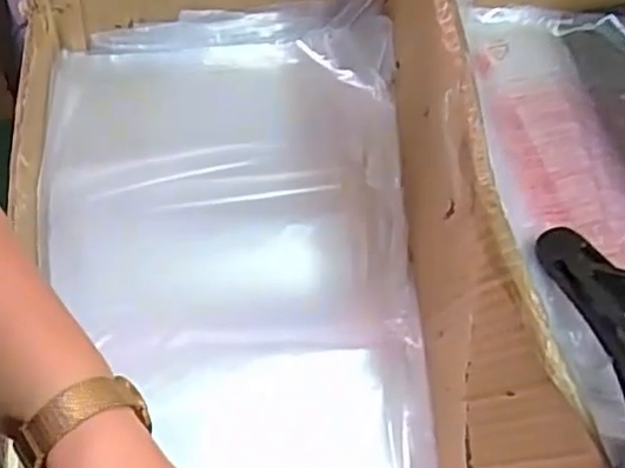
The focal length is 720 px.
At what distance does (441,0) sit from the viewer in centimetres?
47.2

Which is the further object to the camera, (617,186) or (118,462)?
(617,186)

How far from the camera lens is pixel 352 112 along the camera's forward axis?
602 millimetres

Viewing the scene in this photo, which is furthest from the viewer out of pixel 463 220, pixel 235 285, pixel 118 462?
pixel 235 285

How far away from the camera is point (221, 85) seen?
59.5cm

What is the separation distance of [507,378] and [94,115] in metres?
0.364

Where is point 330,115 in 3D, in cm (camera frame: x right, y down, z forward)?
(1.1, -9.6, 60.3)

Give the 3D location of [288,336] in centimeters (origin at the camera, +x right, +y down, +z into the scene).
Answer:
(-2.0, 7.7, 53.9)

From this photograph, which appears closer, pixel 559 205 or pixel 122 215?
pixel 122 215

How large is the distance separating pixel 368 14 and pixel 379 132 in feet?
0.304

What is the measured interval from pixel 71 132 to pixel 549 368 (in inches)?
15.21

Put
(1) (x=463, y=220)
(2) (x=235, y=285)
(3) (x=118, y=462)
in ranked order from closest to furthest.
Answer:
1. (3) (x=118, y=462)
2. (1) (x=463, y=220)
3. (2) (x=235, y=285)

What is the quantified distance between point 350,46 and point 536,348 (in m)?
0.293

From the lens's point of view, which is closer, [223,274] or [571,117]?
[223,274]

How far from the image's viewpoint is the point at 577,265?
56.0 centimetres

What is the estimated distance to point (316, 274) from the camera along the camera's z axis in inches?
21.77

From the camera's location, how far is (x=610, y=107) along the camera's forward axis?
2.084ft

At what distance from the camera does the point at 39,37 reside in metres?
0.516

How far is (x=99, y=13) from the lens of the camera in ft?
1.824

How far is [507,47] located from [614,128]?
0.350 ft

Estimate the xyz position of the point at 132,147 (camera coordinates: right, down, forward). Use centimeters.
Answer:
(-14.6, -7.0, 56.7)

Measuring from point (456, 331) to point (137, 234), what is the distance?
0.243 m

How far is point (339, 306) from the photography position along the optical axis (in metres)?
0.548
